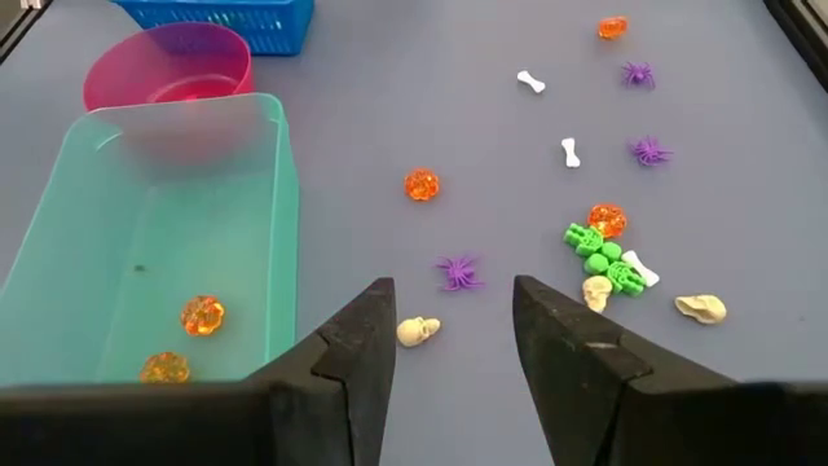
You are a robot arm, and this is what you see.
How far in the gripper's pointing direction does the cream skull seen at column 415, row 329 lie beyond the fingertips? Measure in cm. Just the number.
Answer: 10.6
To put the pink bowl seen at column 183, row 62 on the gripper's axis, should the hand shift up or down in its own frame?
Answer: up
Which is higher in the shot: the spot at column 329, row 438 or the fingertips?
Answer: The fingertips
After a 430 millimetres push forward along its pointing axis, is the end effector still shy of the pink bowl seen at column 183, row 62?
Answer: Nope
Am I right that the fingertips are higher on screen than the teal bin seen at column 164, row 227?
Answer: Nope
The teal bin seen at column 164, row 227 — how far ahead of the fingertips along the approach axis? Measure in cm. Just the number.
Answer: 17.6
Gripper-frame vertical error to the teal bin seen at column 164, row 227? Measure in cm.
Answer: down 4.3
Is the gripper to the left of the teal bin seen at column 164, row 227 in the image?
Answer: Nope
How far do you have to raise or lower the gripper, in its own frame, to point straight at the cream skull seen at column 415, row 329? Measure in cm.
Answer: down 7.8
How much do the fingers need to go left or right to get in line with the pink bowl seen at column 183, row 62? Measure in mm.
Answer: left 206
